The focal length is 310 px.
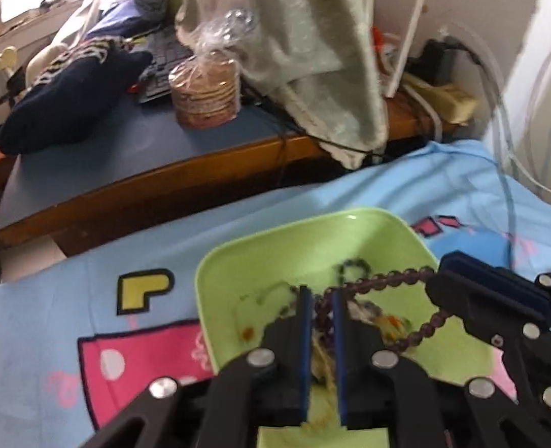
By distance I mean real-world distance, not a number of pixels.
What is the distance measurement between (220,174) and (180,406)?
0.937 feet

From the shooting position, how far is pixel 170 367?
0.698 feet

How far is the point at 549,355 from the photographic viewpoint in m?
0.07

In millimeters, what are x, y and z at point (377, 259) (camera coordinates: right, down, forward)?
(89, 31, 263)

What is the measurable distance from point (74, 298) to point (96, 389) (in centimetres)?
9.3

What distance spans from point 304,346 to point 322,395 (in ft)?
0.47

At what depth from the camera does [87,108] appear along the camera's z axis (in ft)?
1.13

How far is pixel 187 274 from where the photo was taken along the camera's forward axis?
27.2 cm

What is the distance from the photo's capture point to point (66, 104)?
1.049 feet

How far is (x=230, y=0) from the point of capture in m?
0.32

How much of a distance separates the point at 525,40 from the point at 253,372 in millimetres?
469

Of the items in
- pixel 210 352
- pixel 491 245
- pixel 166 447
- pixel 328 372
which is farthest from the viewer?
pixel 491 245

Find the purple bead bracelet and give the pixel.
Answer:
(397, 278)

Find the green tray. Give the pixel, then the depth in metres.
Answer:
(214, 290), 0.225 metres

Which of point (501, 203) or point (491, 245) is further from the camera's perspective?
point (501, 203)

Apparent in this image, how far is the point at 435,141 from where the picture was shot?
399mm

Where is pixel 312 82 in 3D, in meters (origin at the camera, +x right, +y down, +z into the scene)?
(0.037, -0.155, 0.315)

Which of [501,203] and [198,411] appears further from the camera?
[501,203]

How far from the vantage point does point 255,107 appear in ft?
1.22
